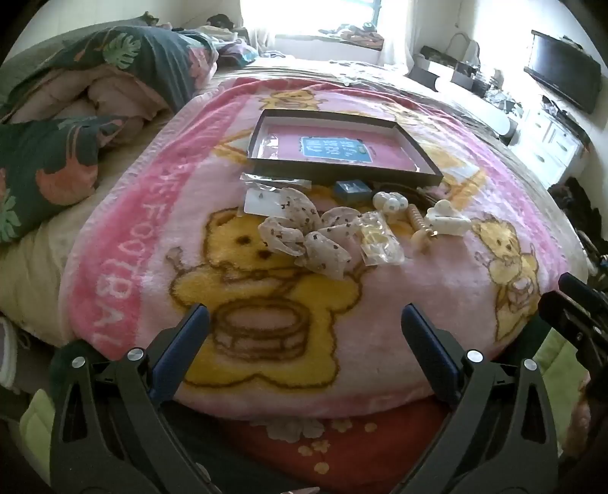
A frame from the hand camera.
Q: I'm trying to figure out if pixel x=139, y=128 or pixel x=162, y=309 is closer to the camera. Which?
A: Pixel x=162, y=309.
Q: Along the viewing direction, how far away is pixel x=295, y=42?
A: 2035 millimetres.
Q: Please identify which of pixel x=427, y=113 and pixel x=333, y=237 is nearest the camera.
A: Pixel x=333, y=237.
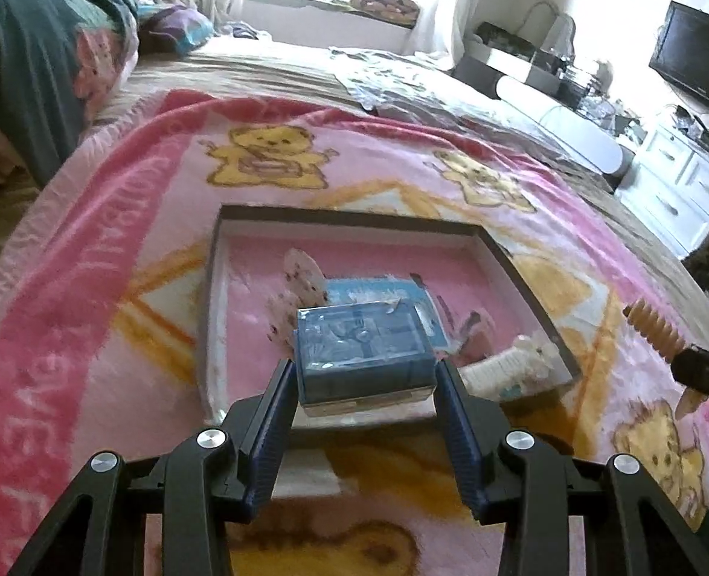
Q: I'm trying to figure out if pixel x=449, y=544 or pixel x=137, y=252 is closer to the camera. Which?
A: Pixel x=449, y=544.
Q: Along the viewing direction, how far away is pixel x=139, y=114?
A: 487 millimetres.
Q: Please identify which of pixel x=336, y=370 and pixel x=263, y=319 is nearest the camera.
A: Pixel x=336, y=370.
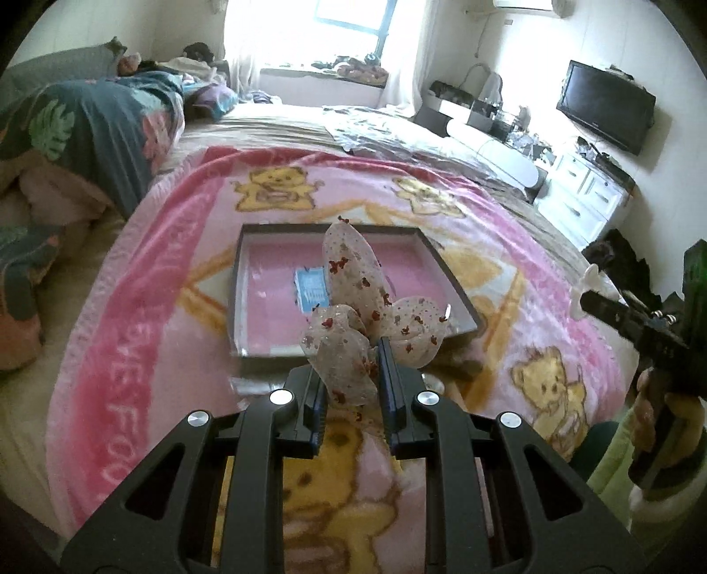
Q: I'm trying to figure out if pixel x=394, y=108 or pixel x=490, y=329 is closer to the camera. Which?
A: Pixel x=490, y=329.
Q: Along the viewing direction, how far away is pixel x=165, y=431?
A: 186 millimetres.
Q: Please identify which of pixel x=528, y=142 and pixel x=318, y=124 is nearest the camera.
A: Pixel x=318, y=124.
